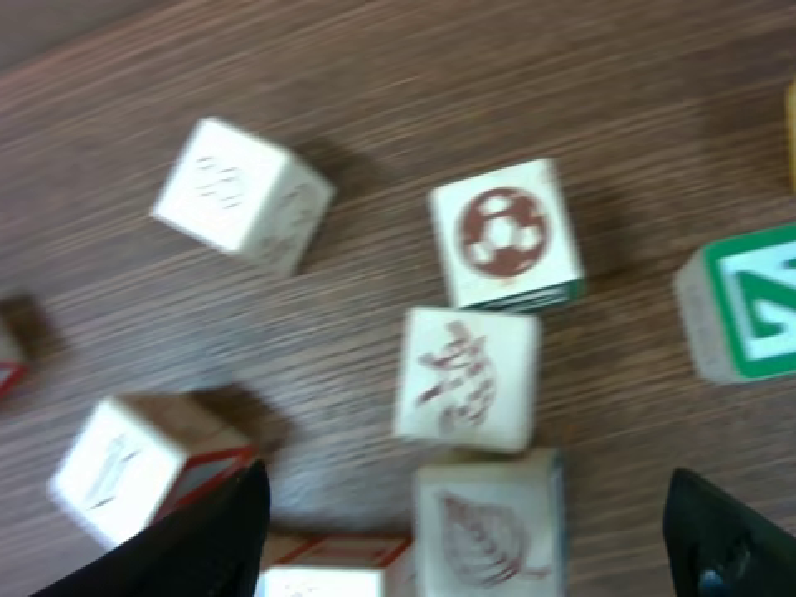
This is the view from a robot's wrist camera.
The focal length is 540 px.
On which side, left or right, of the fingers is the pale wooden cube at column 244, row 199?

Should be left.

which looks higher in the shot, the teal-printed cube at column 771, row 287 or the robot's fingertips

The teal-printed cube at column 771, row 287 is higher in the shot.

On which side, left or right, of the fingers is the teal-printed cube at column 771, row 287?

Should be right.

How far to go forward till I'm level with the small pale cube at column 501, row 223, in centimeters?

5.3 centimeters more.

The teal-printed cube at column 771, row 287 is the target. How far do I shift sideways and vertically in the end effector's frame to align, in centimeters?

The gripper should go 6.5 centimeters to the right and 2.5 centimeters up.

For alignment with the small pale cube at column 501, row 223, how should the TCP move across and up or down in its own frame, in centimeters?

The sideways and vertical offset from the gripper's axis to the small pale cube at column 501, row 223 is 0.8 centimeters to the right and 3.4 centimeters up.

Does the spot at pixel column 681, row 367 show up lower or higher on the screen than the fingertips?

The spot at pixel column 681, row 367 is higher in the picture.

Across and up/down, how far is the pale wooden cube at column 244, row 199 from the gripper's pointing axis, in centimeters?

The in-plane displacement from the gripper axis to the pale wooden cube at column 244, row 199 amounts to 5.9 centimeters to the left and 3.5 centimeters up.

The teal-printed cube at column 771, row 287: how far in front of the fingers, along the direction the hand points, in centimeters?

3.4 centimeters in the pointing direction.

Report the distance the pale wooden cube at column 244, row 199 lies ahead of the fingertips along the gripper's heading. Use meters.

Still 0.068 meters.

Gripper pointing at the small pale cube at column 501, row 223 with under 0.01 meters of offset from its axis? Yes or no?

no

